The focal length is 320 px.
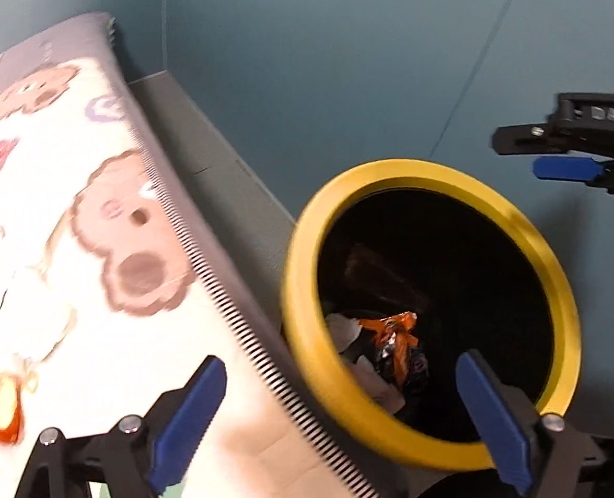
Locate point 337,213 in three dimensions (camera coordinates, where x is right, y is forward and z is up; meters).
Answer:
(0.024, 0.254, 0.028)

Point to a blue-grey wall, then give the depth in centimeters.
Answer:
(342, 47), 48.8 centimeters

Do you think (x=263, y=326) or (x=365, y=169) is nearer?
(x=263, y=326)

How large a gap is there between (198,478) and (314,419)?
83 mm

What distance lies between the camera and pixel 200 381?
93 millimetres

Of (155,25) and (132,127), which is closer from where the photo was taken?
(132,127)

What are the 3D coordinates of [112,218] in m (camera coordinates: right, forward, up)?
(-0.172, 0.244, 0.029)

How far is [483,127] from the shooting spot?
0.356m

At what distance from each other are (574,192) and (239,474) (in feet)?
1.425

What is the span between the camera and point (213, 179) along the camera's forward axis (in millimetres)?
991

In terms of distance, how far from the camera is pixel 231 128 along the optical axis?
101.7 centimetres

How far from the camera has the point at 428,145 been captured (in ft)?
1.470

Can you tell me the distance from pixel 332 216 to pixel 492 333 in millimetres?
246

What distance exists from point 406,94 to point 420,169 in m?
0.219

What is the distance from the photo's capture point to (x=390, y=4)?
0.367 m

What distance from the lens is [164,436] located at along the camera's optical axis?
67mm

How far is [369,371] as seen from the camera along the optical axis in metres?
0.390

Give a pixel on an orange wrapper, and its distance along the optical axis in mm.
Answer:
[394, 334], 420 mm

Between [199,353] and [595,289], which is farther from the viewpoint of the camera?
[595,289]
